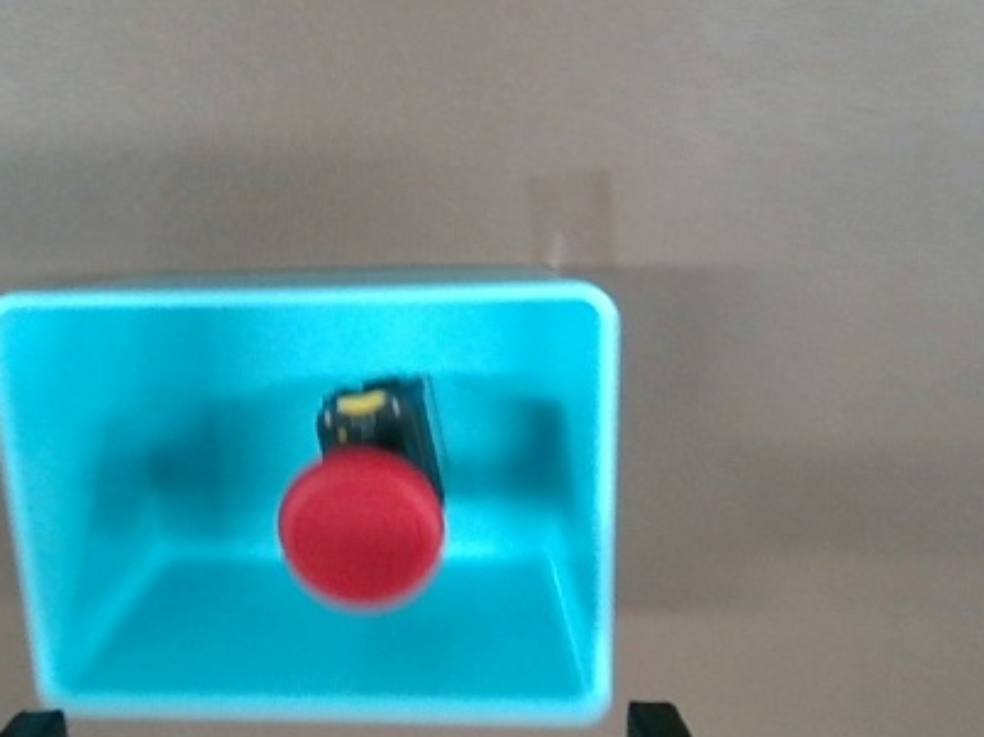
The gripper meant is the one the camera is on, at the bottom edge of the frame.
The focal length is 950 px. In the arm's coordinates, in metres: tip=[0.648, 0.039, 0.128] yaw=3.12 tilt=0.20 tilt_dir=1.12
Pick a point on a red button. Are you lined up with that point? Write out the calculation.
Red button: at (360, 513)
Spot straight below the gripper: (387, 582)
Offset right in the picture ≈ -0.005 m
Offset up in the picture ≈ 0.017 m
Picture right, in the arm's axes = (cos(yaw), sin(yaw)) = (cos(3.12), sin(3.12)) = (-1.000, 0.022)
Picture up, in the arm's axes = (-sin(yaw), cos(yaw)) = (-0.022, -1.000)
Move = offset right × picture right + offset up × picture up = -0.005 × (-1.000, 0.022) + 0.017 × (-0.022, -1.000) = (0.005, -0.017) m
New position = tip + move = (0.648, 0.039) + (0.005, -0.017) = (0.653, 0.022) m
Distance to move = √(0.005² + (-0.017)²) = 0.018 m
Lined up (within 0.02 m)? 0.018 < 0.02, so yes
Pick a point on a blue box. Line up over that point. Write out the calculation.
Blue box: at (152, 408)
Spot straight below the gripper: (387, 582)
Offset right in the picture ≈ -0.079 m
Offset up in the picture ≈ 0.017 m
Picture right, in the arm's axes = (cos(yaw), sin(yaw)) = (cos(3.12), sin(3.12)) = (-1.000, 0.022)
Picture up, in the arm's axes = (-sin(yaw), cos(yaw)) = (-0.022, -1.000)
Move = offset right × picture right + offset up × picture up = -0.079 × (-1.000, 0.022) + 0.017 × (-0.022, -1.000) = (0.079, -0.019) m
New position = tip + move = (0.648, 0.039) + (0.079, -0.019) = (0.727, 0.020) m
Distance to move = √(0.079² + (-0.019)²) = 0.081 m
Lined up before the move (within 0.02 m)? 0.081 ≥ 0.02, so no
